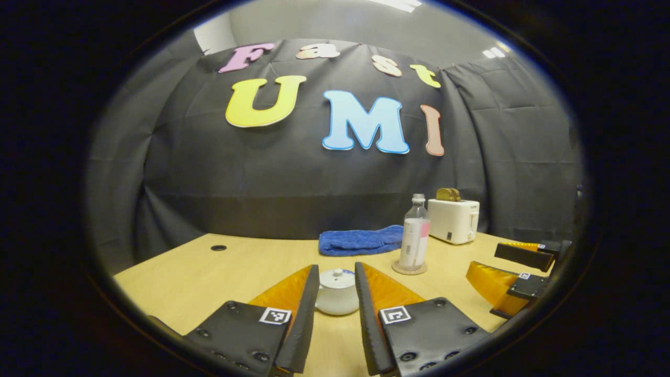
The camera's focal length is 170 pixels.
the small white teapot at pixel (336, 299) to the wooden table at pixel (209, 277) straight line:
0.322 meters.
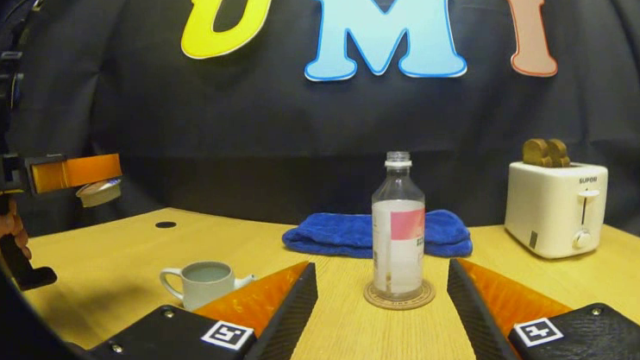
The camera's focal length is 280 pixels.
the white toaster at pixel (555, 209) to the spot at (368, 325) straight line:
0.301 meters.
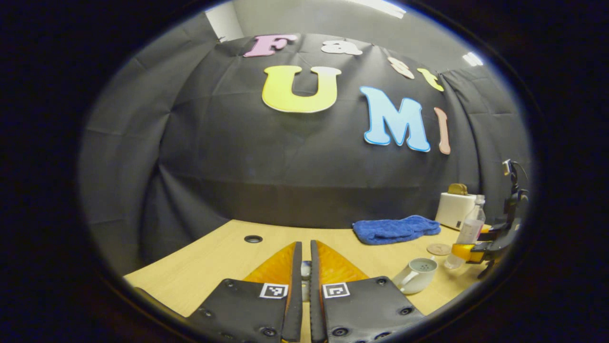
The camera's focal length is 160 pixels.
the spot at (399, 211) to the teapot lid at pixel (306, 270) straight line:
0.688 meters.
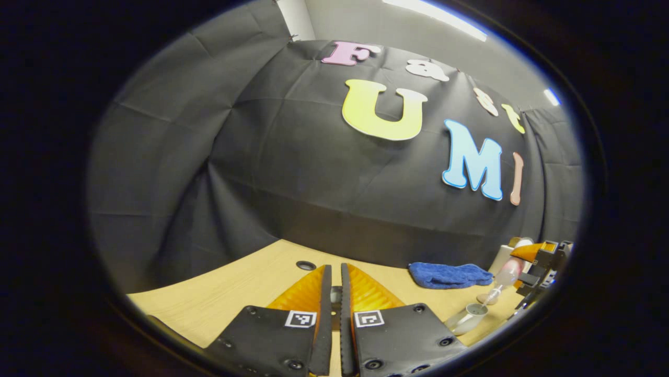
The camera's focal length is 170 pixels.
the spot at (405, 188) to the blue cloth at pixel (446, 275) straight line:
0.419 meters.
